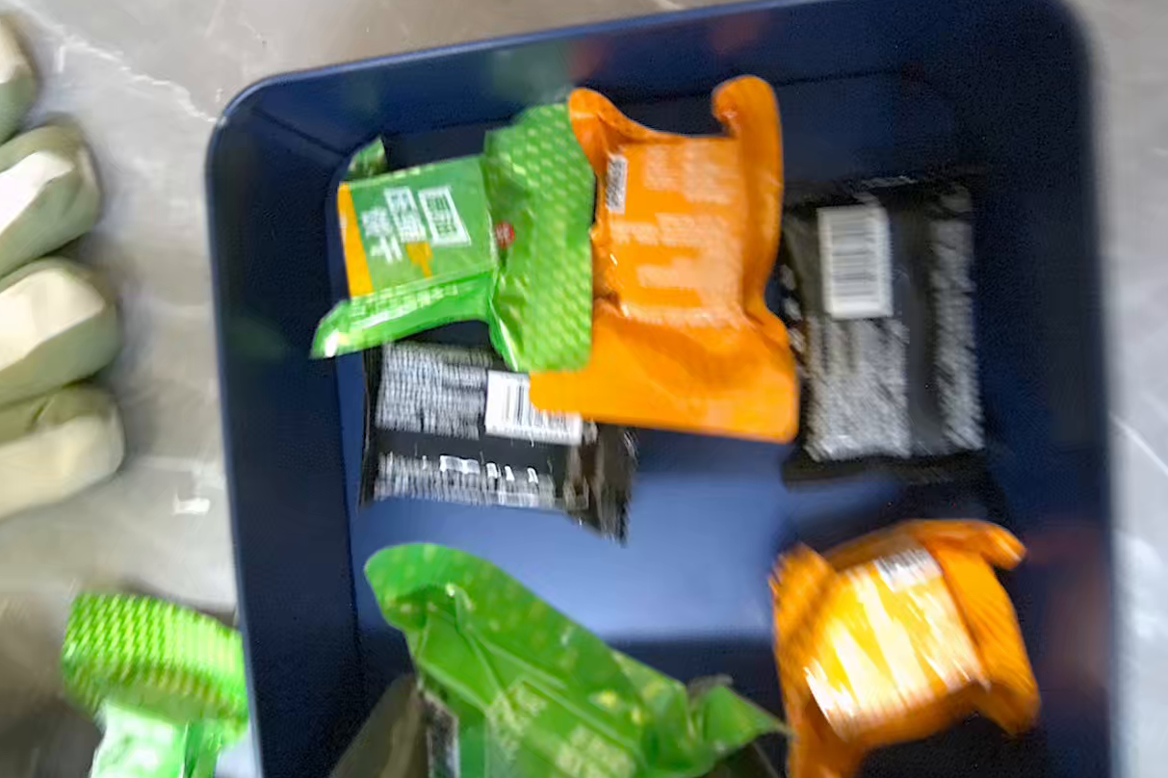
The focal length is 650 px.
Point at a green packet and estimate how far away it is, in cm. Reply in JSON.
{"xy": [462, 233], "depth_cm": 17.4}
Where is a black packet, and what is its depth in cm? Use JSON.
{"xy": [456, 433], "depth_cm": 18.4}
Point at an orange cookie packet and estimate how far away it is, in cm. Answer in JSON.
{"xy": [687, 357], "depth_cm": 17.5}
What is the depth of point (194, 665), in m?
0.218
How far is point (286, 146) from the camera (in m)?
0.175
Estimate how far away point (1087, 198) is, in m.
0.121
